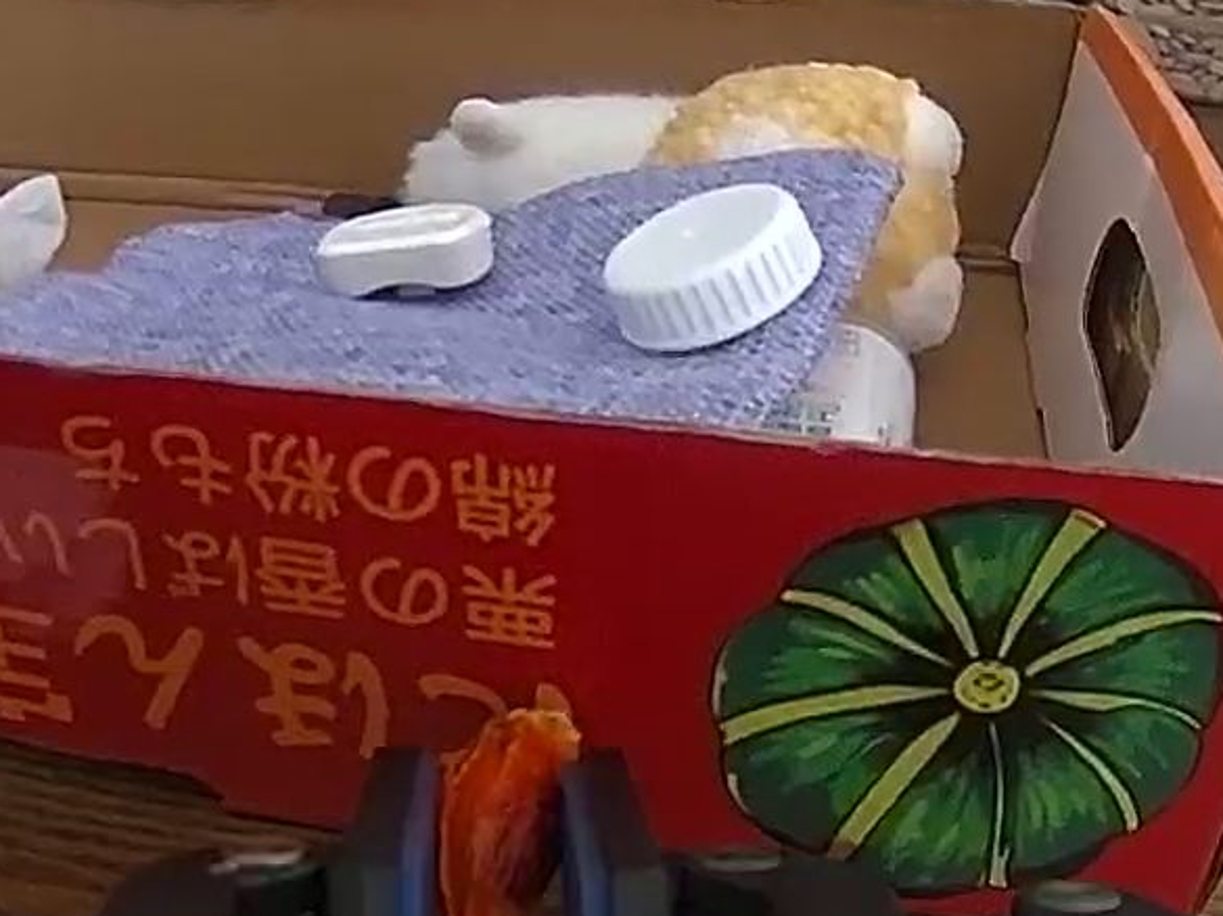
The white lid at pixel (707, 270) has a width of 29 mm.
The nearer to the camera, of the red cardboard box and the small orange scrap, is the small orange scrap.
From where the picture was taken, the blue cloth is about 257 mm away.
